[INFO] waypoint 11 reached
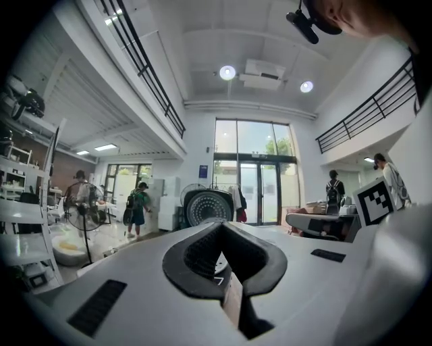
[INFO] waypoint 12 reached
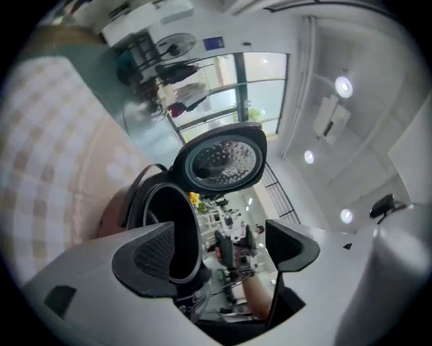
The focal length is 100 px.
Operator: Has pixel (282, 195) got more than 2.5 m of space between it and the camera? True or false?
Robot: True.
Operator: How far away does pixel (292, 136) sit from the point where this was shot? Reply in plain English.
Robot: I'd say 4.14 m.
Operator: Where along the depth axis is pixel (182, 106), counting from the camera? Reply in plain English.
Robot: 2.30 m from the camera.
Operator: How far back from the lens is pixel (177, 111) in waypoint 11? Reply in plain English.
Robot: 3.26 m, roughly.
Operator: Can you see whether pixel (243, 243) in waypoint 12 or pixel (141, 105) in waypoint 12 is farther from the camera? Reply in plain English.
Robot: I think pixel (141, 105) in waypoint 12.
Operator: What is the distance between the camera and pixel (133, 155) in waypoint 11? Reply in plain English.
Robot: Close to 3.78 m.
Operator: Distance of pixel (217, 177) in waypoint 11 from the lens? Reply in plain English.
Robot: Maybe 3.74 m.
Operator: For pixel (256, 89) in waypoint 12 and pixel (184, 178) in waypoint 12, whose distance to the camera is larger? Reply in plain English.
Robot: My answer is pixel (256, 89) in waypoint 12.
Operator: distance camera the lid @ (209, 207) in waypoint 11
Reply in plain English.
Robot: Approximately 0.50 m.
